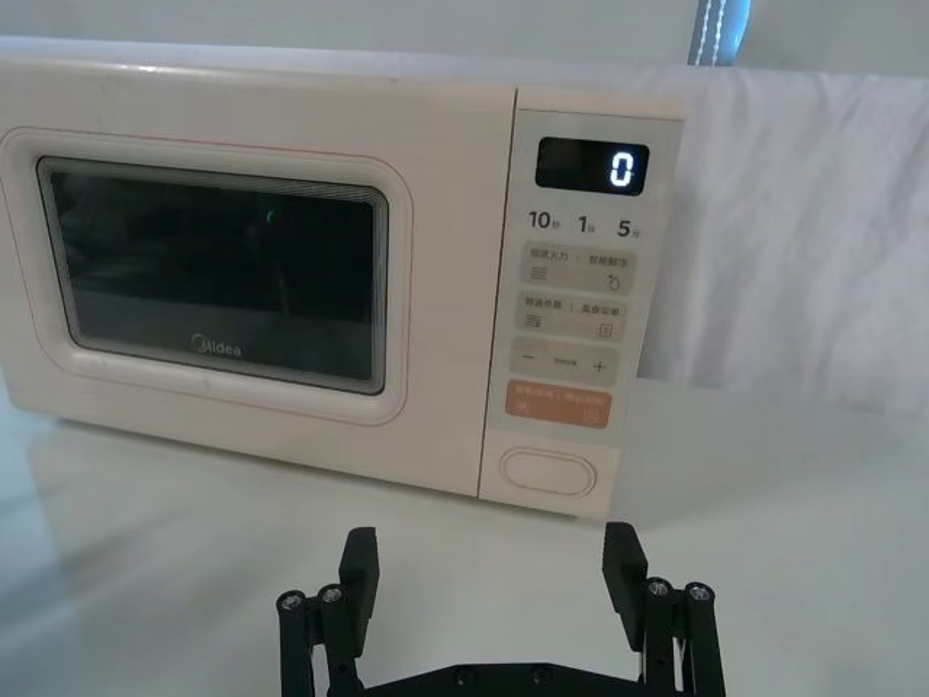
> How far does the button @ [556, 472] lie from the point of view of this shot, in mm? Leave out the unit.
342
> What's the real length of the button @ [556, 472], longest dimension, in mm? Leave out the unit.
57
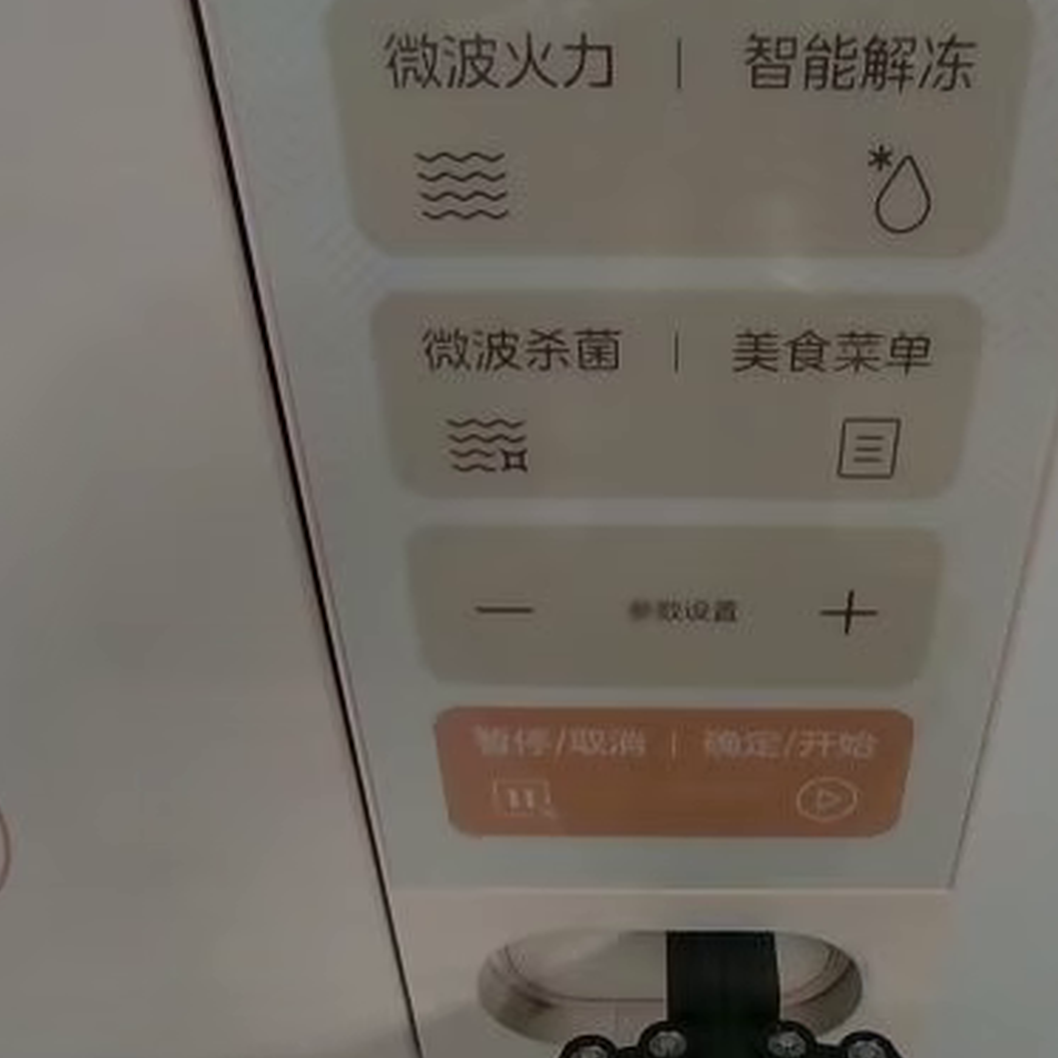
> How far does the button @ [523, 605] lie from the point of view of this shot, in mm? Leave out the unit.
126
